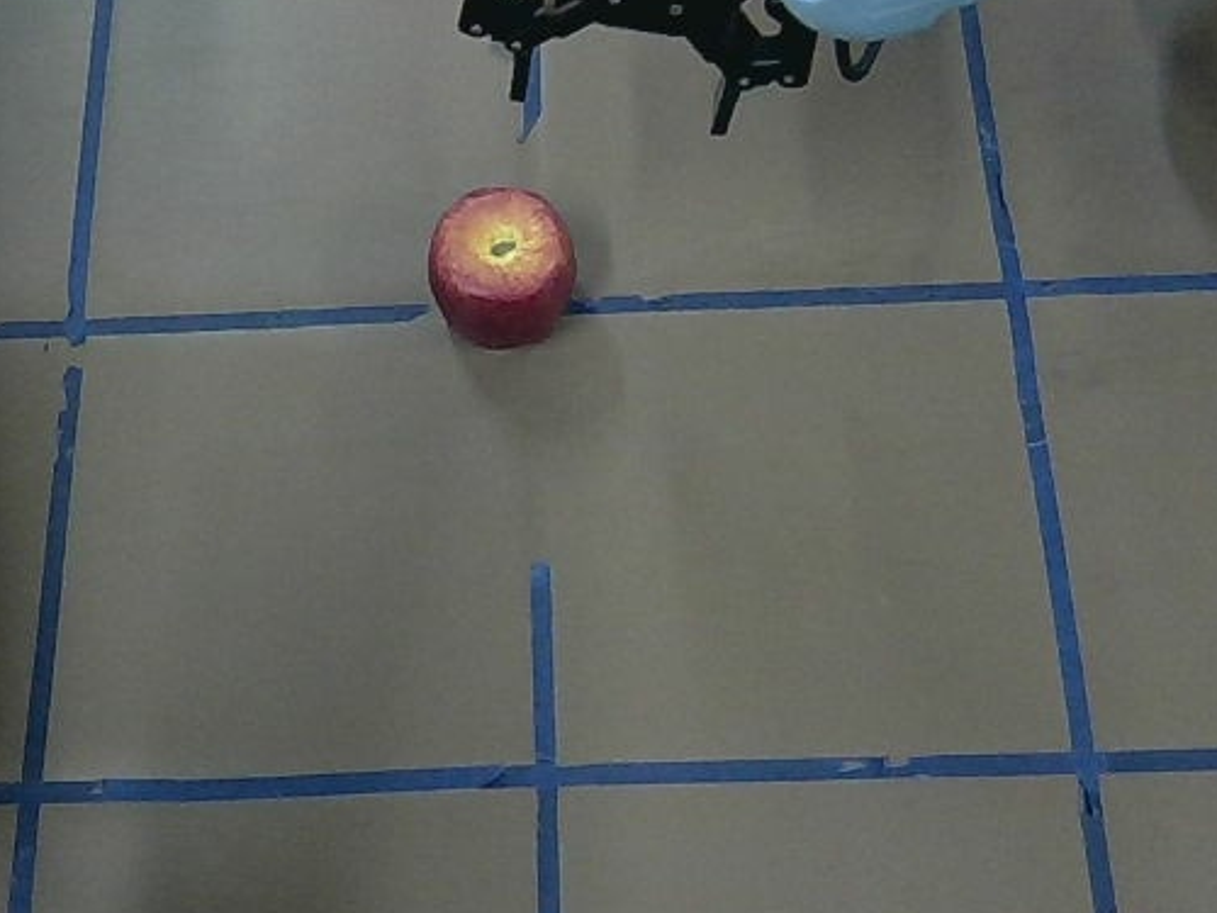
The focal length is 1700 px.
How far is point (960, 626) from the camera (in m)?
0.802
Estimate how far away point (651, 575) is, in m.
0.826
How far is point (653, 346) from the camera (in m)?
0.870
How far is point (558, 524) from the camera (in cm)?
83.4
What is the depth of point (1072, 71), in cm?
92.7
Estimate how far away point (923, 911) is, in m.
0.751
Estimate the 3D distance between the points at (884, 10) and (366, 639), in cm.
44.6
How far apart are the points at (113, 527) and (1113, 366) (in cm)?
50.8
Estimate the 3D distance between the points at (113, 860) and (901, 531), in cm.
40.3
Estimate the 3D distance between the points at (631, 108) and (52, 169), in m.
0.321
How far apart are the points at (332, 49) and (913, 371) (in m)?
0.365
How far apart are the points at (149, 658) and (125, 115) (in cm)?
30.8
